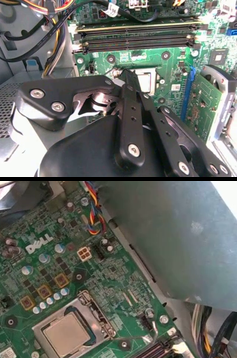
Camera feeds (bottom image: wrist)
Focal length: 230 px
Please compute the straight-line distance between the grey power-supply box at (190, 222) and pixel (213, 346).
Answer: 14.7 cm
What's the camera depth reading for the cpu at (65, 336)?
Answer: 20.4 cm
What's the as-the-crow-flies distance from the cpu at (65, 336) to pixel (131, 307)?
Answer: 6.7 cm
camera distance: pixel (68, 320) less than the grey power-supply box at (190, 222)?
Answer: nope
